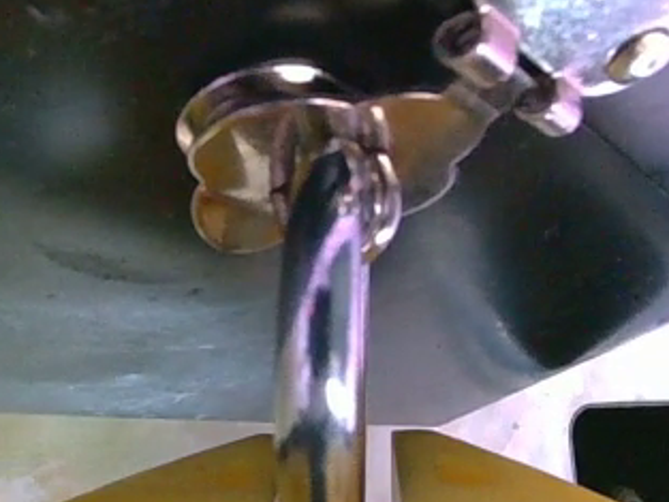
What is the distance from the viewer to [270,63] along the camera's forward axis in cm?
6.7

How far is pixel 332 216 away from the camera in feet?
0.20

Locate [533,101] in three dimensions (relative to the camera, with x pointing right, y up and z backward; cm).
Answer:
(1.7, 1.2, -6.9)

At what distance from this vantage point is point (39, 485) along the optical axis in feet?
0.51

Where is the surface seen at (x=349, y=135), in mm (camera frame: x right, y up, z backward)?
(1, 9, -65)

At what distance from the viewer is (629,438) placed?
0.17 m

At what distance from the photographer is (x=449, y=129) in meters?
0.07

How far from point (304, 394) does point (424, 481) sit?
0.082 ft

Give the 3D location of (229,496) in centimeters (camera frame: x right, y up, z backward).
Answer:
(-0.9, -2.2, -7.7)

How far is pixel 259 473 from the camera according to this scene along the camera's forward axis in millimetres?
82

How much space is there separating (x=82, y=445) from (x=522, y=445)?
202mm

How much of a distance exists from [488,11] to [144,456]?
137 millimetres

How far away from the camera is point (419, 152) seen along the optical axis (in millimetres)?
73

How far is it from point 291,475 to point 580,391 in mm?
345

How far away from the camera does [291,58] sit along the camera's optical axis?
0.07m

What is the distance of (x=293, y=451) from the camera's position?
6.1 cm
